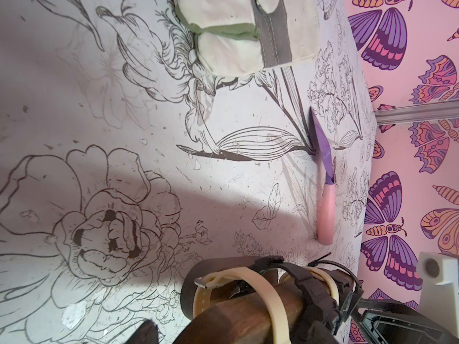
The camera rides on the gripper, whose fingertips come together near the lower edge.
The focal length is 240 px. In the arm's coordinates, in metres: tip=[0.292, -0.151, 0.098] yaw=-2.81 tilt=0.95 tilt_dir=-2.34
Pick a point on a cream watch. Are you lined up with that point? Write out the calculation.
Cream watch: pixel (277, 315)
Going straight down, the gripper lands at: (234, 334)
Gap right in the image: about 0.020 m
Gap up in the image: about 0.002 m
Image right, in the arm's axes = (cos(yaw), sin(yaw)) = (cos(-2.81), sin(-2.81)) = (-0.946, -0.326)
Image up, in the arm's axes = (-sin(yaw), cos(yaw)) = (0.326, -0.946)
Move = gap right * image right + gap up * image up = 0.020 * (-0.946, -0.326) + 0.002 * (0.326, -0.946) = (-0.018, -0.008) m
New position = tip + move = (0.292, -0.151) + (-0.018, -0.008) = (0.274, -0.159) m
Distance to move = sqrt((-0.018)^2 + (-0.008)^2) = 0.01970 m
Lined up (within 0.02 m)? 0.01970 < 0.02, so yes
